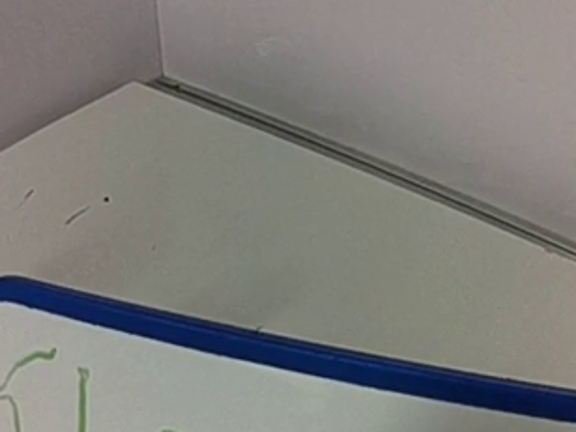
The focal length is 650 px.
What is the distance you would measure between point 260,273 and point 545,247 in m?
0.229

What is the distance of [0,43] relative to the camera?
0.556 m

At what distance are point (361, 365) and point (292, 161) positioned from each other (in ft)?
1.439

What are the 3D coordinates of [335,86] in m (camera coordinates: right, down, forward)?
(0.042, -0.117, 0.576)

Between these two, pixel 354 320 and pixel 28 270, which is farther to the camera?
pixel 28 270

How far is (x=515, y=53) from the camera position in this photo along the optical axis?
0.446 metres

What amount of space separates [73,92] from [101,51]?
2.05 inches

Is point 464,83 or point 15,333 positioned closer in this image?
point 15,333

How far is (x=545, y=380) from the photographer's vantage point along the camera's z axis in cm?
36.7

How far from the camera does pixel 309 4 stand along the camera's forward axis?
55.1cm

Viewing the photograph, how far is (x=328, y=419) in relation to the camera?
0.425ft

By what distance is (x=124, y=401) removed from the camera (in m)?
0.142

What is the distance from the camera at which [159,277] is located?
1.468ft

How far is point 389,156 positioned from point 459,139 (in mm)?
77

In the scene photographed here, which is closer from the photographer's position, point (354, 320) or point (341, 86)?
point (354, 320)

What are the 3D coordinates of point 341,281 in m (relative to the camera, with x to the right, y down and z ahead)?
(0.037, 0.045, 0.440)

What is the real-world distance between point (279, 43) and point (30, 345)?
49.1 cm

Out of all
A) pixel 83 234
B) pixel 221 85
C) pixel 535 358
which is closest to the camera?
pixel 535 358

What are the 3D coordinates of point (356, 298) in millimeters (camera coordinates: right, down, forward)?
(46, 55, 427)

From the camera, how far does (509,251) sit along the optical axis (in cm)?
45.9

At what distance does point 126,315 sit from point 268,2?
19.36 inches

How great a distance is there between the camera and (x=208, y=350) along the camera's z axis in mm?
135

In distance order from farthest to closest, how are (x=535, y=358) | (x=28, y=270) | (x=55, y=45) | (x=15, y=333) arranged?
(x=55, y=45), (x=28, y=270), (x=535, y=358), (x=15, y=333)
